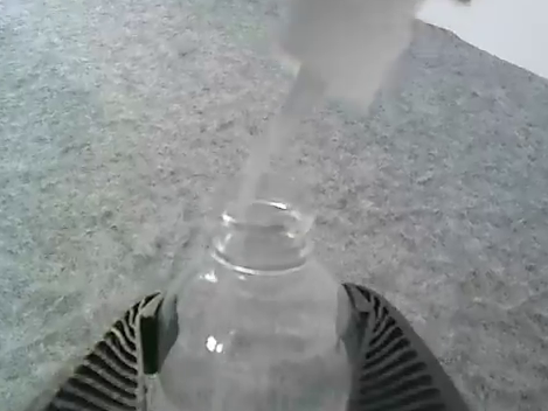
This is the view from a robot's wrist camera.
Looking at this photo, is the spot at (90, 326) farther from the camera than the spot at (466, 171)?
nope
between the spot at (436, 325) and the spot at (43, 171) which is further from camera
spot at (43, 171)
Check: the spot at (388, 335) nearer than 2 inches to camera?
nope
